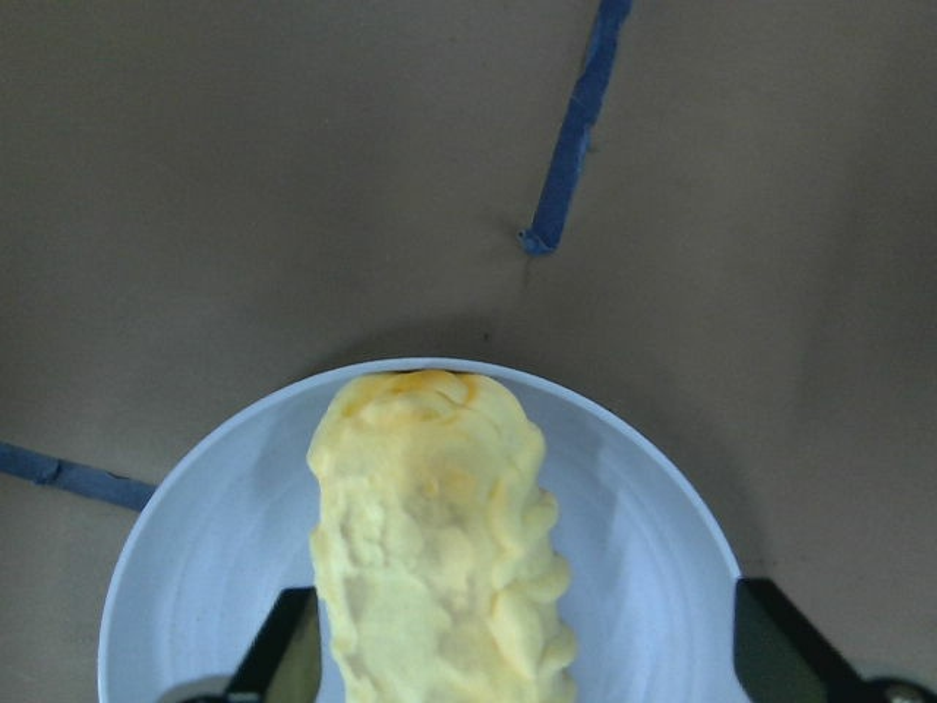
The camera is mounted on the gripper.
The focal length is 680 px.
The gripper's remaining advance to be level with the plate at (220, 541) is 2 inches.
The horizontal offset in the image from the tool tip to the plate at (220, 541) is 4 inches left.
